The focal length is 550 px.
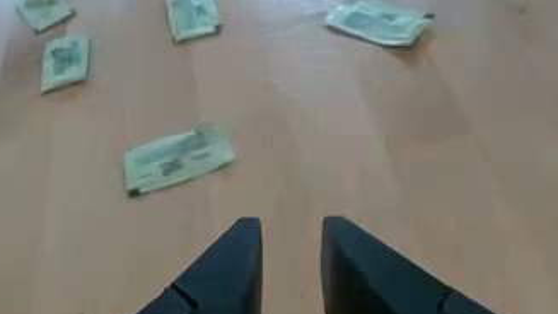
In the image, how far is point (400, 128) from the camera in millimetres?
303

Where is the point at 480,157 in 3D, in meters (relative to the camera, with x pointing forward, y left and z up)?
(0.285, -0.099, 0.000)

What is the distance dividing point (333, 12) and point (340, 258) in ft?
1.010

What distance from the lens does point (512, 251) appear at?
0.821 ft

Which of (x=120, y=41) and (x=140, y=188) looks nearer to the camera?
(x=140, y=188)

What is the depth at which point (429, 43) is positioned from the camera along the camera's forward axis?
345 mm

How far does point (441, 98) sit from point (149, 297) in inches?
7.42

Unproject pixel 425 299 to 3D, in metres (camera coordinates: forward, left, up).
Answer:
(0.073, -0.018, -0.018)

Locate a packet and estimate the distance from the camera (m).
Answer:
[178, 156], 0.308 m

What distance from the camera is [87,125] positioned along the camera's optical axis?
0.333 metres

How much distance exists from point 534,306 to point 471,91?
0.126 m

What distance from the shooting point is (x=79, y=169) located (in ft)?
1.017

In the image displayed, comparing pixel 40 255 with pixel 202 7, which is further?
pixel 202 7

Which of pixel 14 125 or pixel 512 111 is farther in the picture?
pixel 14 125

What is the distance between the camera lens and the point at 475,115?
304 mm

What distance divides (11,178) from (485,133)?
265mm

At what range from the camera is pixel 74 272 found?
26.6 cm

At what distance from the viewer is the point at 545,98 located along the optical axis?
0.305 metres
